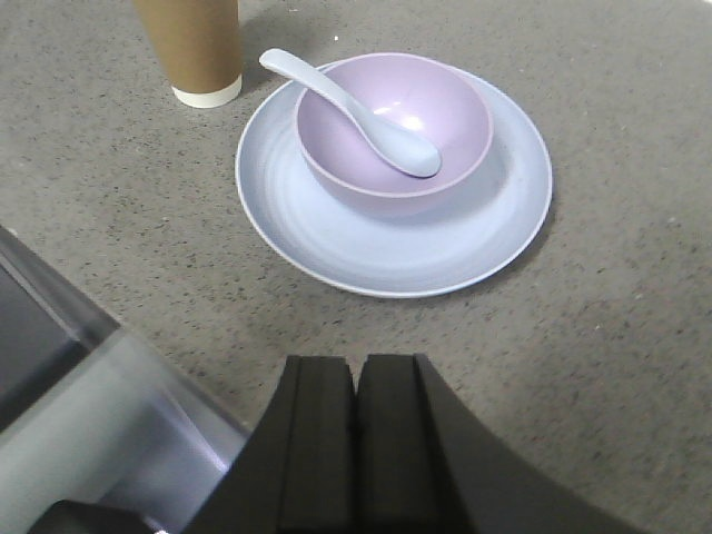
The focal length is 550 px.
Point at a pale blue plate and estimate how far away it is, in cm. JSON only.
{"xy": [335, 238], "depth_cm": 38.3}
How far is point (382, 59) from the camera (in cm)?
41.5
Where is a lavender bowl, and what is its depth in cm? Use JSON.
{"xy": [334, 151], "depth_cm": 40.8}
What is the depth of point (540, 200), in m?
0.388
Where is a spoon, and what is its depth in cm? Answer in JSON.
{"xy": [356, 109], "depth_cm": 40.4}
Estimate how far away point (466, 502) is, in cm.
6.6
